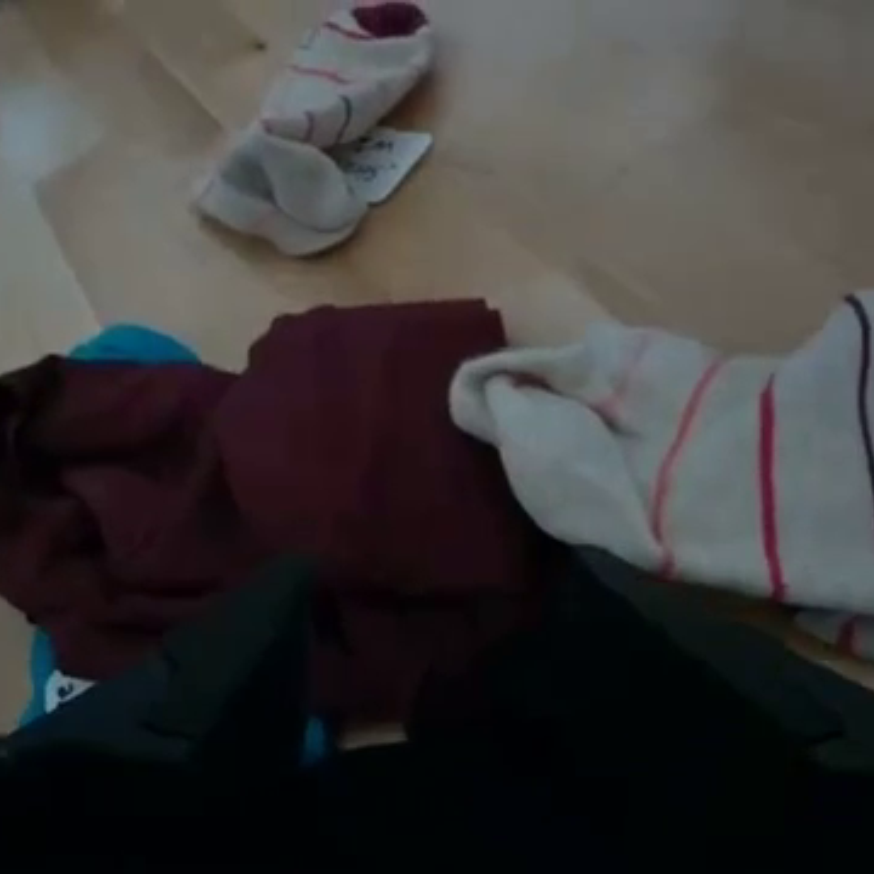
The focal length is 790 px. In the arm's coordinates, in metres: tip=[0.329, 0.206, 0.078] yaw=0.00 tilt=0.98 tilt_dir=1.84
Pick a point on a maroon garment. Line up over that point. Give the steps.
Maroon garment: pixel (260, 462)
Where the gripper would land: (534, 697)
Offset right in the image ~ -0.054 m
Offset up in the image ~ 0.054 m
Image right, in the arm's axes = (cos(yaw), sin(yaw)) = (cos(0.00), sin(0.00)) = (1.000, 0.000)
Image up, in the arm's axes = (-sin(yaw), cos(yaw)) = (0.000, 1.000)
Move = offset right * image right + offset up * image up = -0.054 * (1.000, 0.000) + 0.054 * (0.000, 1.000) = (-0.054, 0.054) m
Goal = tip + move = (0.329, 0.206) + (-0.054, 0.054) = (0.275, 0.260) m
Length of the move = sqrt((-0.054)**2 + 0.054**2) = 0.076 m
Lined up before moving (within 0.02 m)? 0.076 >= 0.02, so no
